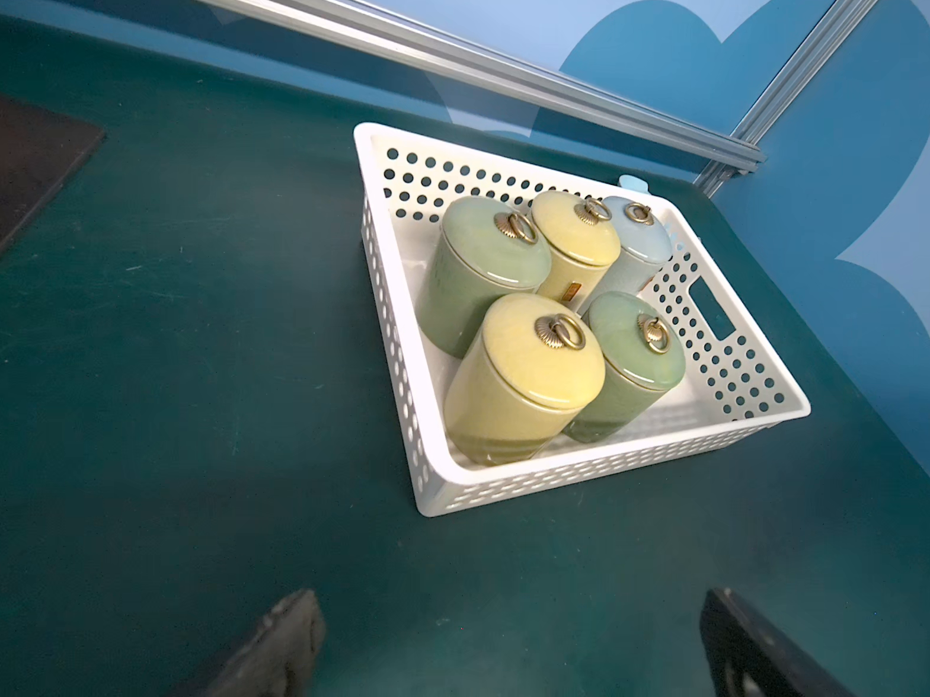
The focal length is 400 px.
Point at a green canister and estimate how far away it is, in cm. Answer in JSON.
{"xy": [645, 364], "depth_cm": 25.1}
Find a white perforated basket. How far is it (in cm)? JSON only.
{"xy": [419, 172], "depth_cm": 31.3}
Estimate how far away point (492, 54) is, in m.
0.438
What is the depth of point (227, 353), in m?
0.235
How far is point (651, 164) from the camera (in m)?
0.687
